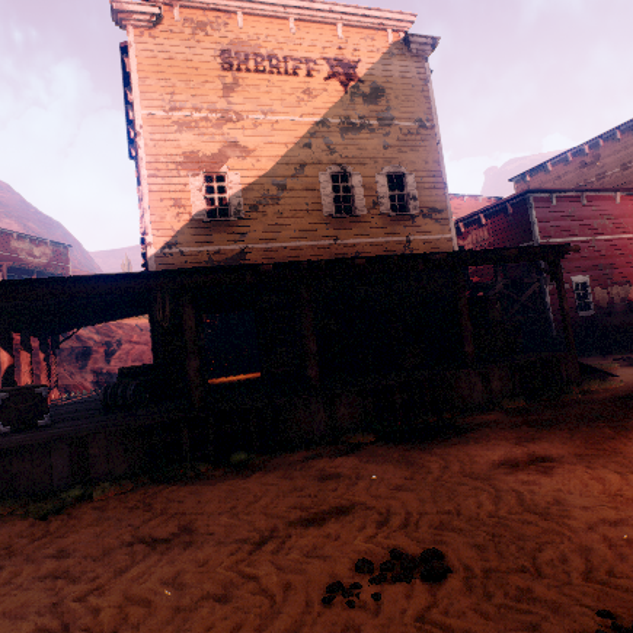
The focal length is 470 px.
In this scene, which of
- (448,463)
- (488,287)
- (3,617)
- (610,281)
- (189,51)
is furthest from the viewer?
(610,281)

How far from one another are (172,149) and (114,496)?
9438mm

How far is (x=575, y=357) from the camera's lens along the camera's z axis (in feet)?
40.5

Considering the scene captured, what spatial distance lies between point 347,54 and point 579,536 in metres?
15.2

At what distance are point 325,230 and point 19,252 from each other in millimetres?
37282

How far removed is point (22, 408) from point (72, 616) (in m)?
6.81

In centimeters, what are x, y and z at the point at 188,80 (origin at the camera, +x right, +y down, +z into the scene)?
(-379, -699, 1326)

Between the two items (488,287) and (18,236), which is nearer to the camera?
(488,287)

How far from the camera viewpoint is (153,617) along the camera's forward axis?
3.99 m

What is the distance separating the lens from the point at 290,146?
14.2m

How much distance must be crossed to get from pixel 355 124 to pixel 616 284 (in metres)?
14.5

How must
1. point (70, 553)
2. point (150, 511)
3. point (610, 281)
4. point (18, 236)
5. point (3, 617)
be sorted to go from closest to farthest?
1. point (3, 617)
2. point (70, 553)
3. point (150, 511)
4. point (610, 281)
5. point (18, 236)

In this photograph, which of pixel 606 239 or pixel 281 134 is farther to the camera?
pixel 606 239

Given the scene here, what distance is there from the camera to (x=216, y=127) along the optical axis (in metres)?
13.4

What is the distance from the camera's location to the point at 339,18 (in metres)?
15.0

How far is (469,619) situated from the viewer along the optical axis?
11.5 feet

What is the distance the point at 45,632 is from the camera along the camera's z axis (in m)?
3.96

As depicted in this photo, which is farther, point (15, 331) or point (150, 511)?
point (15, 331)

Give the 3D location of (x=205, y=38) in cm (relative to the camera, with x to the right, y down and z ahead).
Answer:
(-336, -844, 1355)

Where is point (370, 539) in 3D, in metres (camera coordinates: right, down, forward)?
(0.55, 2.31, 5.02)

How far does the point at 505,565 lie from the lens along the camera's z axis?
419 centimetres

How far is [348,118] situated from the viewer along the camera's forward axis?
15014 millimetres

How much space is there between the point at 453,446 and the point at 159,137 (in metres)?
11.0
